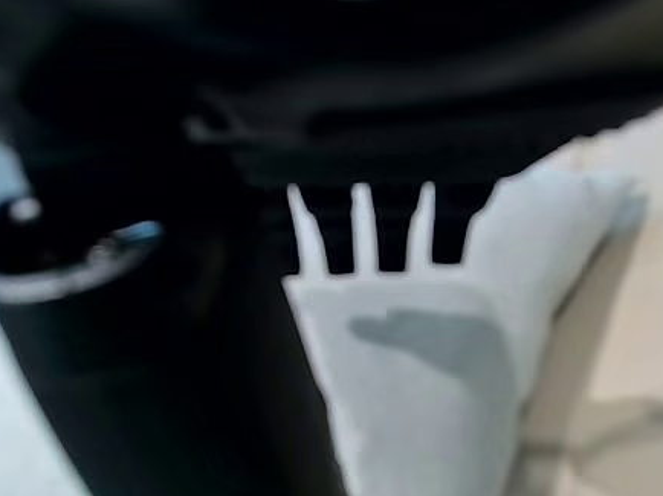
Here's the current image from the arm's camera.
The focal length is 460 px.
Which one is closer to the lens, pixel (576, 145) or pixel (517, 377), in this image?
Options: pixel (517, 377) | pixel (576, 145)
pixel (517, 377)
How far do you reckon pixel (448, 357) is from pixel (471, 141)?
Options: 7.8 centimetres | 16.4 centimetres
16.4 centimetres
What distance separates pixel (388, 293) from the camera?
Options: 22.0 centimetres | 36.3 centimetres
22.0 centimetres
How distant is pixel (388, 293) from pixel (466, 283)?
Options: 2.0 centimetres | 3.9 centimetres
3.9 centimetres
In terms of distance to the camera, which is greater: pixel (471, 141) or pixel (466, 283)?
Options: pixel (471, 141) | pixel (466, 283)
pixel (466, 283)
